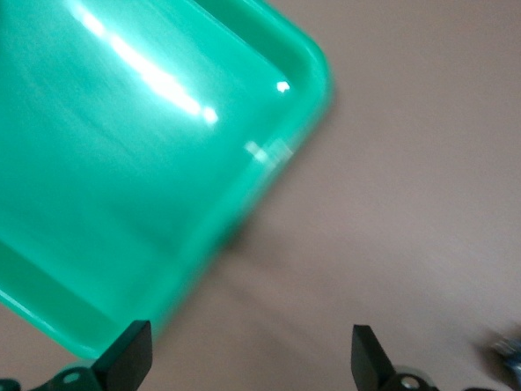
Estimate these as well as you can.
- TCP delta to the green tray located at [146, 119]: 0.076 meters to the left, then 0.121 meters up, then 0.078 meters forward
